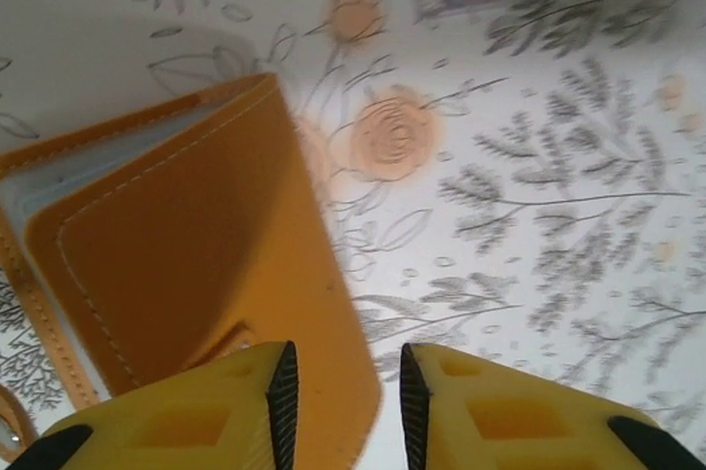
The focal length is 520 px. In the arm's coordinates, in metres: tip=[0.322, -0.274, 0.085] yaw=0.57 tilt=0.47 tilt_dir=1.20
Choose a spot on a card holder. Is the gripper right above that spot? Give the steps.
Card holder: at (157, 237)
Spot straight below the gripper: (297, 299)
Offset right in the picture ≈ -0.030 m
Offset up in the picture ≈ 0.024 m
Picture right, in the arm's axes = (cos(yaw), sin(yaw)) = (cos(0.57), sin(0.57)) = (0.842, 0.540)
Picture up, in the arm's axes = (-sin(yaw), cos(yaw)) = (-0.540, 0.842)
Move = offset right × picture right + offset up × picture up = -0.030 × (0.842, 0.540) + 0.024 × (-0.540, 0.842) = (-0.038, 0.004) m
New position = tip + move = (0.322, -0.274) + (-0.038, 0.004) = (0.284, -0.270) m
Length of the move = √((-0.038)² + 0.004²) = 0.038 m
Lined up (within 0.02 m)? 0.038 ≥ 0.02, so no
